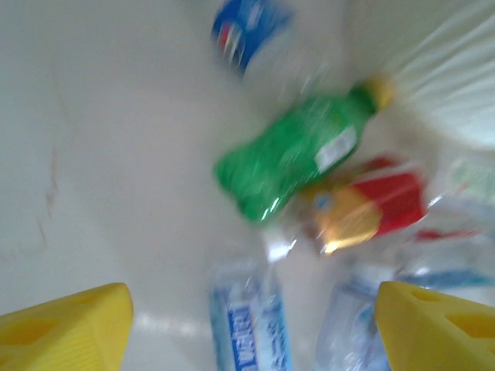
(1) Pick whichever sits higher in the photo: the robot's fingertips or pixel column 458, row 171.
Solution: pixel column 458, row 171
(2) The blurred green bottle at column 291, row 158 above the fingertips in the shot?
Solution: yes
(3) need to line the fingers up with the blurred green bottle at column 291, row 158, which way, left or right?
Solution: right
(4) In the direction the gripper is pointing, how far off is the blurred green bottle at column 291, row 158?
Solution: 13.8 cm
